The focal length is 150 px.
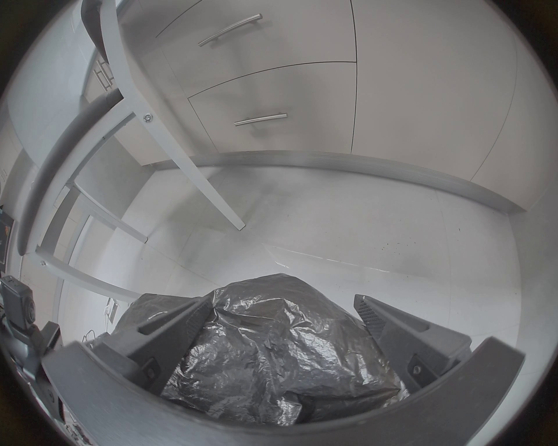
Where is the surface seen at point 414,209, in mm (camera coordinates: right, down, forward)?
(395, -37, 345)

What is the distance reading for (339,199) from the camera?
0.42m

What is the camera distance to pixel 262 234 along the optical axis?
0.42 meters

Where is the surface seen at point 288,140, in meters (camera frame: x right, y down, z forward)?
(0.026, -0.226, 0.385)

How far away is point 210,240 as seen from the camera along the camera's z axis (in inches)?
17.90

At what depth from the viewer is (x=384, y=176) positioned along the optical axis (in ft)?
1.38

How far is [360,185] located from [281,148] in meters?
0.27

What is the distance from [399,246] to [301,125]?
390 mm

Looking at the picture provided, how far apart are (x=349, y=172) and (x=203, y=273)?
557mm

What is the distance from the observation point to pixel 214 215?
1.664 feet

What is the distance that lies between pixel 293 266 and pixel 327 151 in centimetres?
31.4

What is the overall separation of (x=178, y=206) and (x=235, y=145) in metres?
0.38

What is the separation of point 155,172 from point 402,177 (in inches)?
55.38

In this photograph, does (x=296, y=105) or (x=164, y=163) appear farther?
(x=164, y=163)

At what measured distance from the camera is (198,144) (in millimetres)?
494

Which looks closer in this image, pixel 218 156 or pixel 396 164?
pixel 396 164

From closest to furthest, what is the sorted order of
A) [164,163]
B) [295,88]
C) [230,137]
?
[295,88] → [230,137] → [164,163]

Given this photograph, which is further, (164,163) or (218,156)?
(164,163)

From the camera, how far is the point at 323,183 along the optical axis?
464mm

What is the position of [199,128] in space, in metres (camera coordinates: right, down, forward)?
(-0.270, -0.318, 0.424)

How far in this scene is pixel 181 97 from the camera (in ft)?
1.05

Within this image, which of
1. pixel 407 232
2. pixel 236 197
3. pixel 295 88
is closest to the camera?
pixel 295 88

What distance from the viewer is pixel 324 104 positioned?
0.881ft
